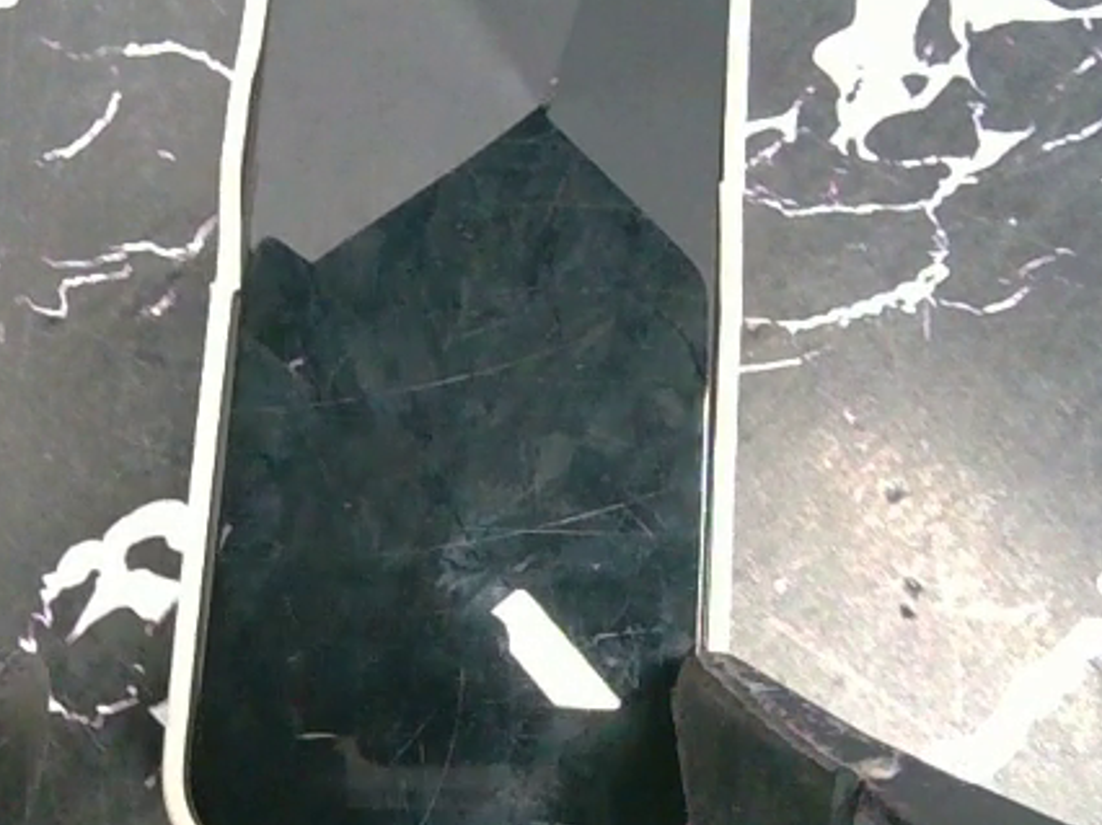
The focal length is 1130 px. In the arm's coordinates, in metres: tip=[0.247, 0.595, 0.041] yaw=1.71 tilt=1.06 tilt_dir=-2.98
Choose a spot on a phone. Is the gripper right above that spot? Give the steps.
Phone: at (456, 585)
Where the gripper would land: (365, 684)
Offset right in the image ≈ 0.014 m
Offset up in the image ≈ 0.014 m
Image right, in the arm's axes = (cos(yaw), sin(yaw)) = (cos(1.71), sin(1.71)) = (-0.139, 0.990)
Image up, in the arm's axes = (-sin(yaw), cos(yaw)) = (-0.990, -0.139)
Move = offset right × image right + offset up × image up = 0.014 × (-0.139, 0.990) + 0.014 × (-0.990, -0.139) = (-0.016, 0.012) m
Goal = tip + move = (0.247, 0.595) + (-0.016, 0.012) = (0.231, 0.607) m
Length of the move = √((-0.016)² + 0.012²) = 0.02000 m
Lined up (within 0.02 m)? 0.02000 ≥ 0.02, so no
